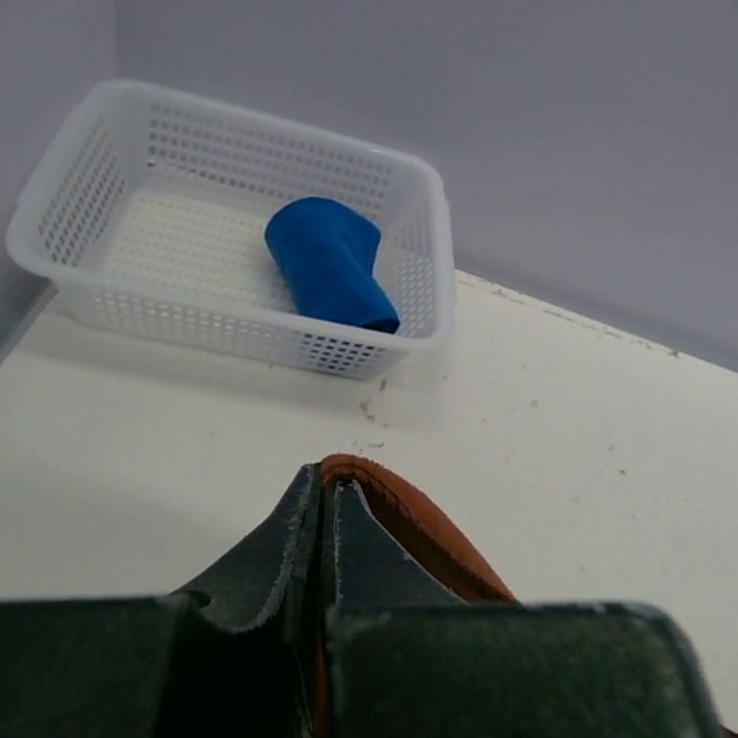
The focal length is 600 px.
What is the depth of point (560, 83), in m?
0.535
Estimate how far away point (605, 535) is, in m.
0.544
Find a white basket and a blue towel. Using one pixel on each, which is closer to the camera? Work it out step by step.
White basket: pixel (149, 199), depth ≈ 62.6 cm
Blue towel: pixel (320, 245), depth ≈ 55.2 cm
Compare the depths: 55.2 < 62.6
Closer to the camera: blue towel
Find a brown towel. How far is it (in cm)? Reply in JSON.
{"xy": [409, 515], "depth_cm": 12.5}
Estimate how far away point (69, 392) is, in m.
0.480
